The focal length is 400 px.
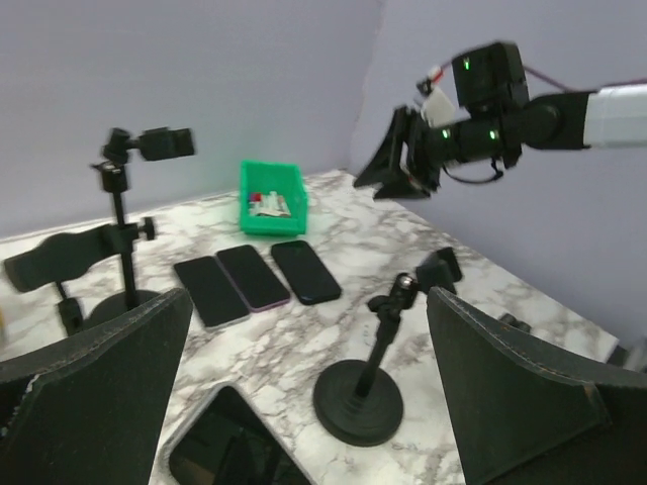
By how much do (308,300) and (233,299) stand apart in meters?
0.113

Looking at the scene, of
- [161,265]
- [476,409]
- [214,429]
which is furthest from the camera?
[161,265]

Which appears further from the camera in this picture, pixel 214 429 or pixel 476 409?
pixel 214 429

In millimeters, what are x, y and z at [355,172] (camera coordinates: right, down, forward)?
(77, -204, 1077)

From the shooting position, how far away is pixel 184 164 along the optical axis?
0.751m

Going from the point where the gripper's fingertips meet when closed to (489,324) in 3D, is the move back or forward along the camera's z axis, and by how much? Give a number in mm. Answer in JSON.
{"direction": "back", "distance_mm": 45}

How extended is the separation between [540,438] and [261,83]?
80.0cm

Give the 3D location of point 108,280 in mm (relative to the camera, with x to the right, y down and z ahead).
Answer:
(-317, 48, 571)

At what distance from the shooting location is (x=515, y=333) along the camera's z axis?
3.83 inches

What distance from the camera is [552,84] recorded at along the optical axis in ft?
2.195

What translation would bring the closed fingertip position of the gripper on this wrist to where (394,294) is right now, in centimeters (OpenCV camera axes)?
(7.0, 2.5, 22.4)

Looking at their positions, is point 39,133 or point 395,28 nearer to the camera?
point 39,133

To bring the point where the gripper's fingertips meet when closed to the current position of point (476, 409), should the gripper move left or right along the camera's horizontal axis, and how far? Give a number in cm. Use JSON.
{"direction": "right", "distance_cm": 4.5}

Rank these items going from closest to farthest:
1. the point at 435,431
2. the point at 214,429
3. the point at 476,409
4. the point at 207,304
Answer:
the point at 476,409
the point at 214,429
the point at 435,431
the point at 207,304

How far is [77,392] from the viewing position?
0.082m

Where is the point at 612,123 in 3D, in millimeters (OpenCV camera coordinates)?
(265, -115, 364)

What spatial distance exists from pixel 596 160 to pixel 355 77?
0.536 meters

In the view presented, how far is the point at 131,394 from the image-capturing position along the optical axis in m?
0.104

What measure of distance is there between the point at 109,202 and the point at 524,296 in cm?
77.4

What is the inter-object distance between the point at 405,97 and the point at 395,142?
444 millimetres

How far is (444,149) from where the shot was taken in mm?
491

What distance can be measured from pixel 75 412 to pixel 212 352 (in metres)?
0.446

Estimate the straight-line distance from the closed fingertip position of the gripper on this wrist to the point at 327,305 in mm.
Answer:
472

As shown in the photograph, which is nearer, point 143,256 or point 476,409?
point 476,409

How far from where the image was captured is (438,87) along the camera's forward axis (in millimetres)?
544

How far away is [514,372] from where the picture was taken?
0.265 feet

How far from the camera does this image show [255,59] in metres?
0.731
